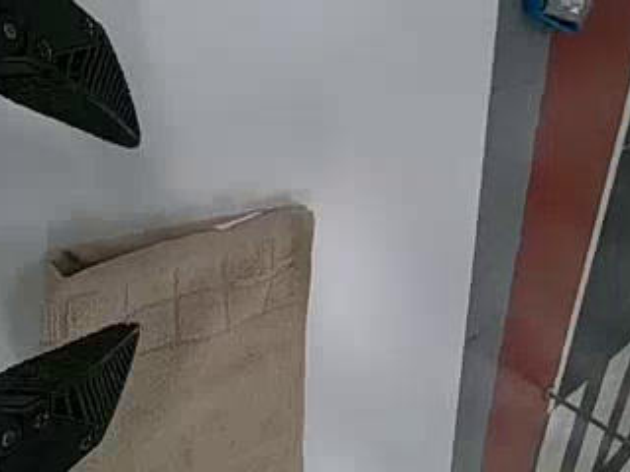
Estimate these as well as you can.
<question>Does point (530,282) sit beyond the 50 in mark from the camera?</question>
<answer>yes</answer>
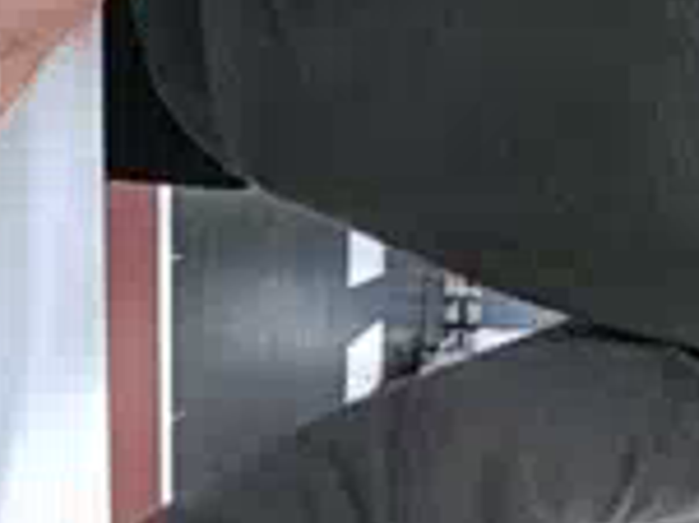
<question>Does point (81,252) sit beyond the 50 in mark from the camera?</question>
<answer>no</answer>
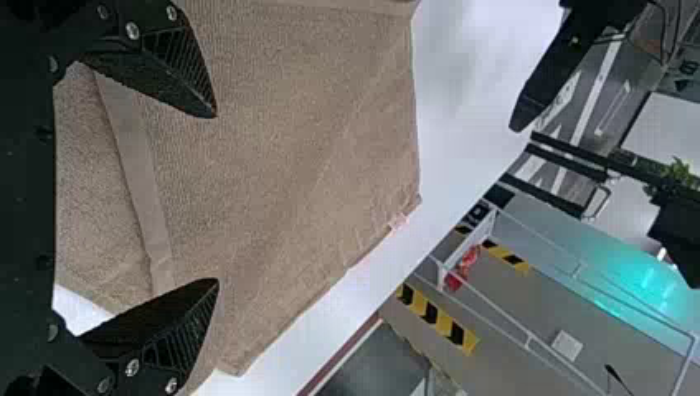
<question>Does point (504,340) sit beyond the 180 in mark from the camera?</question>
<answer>no</answer>
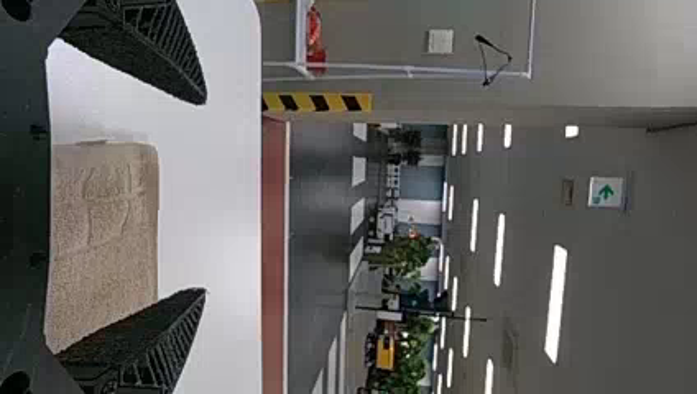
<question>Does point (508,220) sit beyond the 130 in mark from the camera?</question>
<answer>yes</answer>
